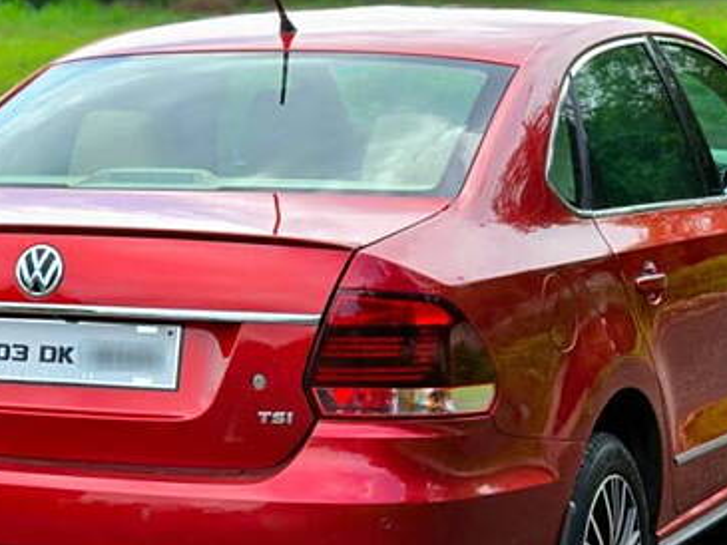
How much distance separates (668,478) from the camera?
17.4ft

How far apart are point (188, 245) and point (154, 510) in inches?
21.6

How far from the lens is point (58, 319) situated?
4.30 metres

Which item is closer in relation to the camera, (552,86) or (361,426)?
(361,426)

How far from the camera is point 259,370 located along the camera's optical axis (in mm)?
4162

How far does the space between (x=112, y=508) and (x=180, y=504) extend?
146 mm

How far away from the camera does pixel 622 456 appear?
4.92 metres

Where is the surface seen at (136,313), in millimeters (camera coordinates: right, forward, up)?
(-463, 4212, -83)

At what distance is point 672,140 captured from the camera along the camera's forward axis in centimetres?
580

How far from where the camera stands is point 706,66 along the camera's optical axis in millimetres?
6348

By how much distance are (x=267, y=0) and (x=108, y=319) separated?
181 feet

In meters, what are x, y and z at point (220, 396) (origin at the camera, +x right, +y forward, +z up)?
(-0.29, 4.18, -0.25)

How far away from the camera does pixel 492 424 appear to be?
4.32m

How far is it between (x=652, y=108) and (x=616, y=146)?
1.41ft

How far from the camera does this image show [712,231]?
5.69 metres

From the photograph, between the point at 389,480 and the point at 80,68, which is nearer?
the point at 389,480

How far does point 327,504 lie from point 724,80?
2837 mm

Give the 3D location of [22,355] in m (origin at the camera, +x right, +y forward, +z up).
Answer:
(-0.71, 4.33, -0.17)

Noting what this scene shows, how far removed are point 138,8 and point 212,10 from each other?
8.24ft

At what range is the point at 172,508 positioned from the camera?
4.15 m

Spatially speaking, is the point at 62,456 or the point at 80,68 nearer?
the point at 62,456
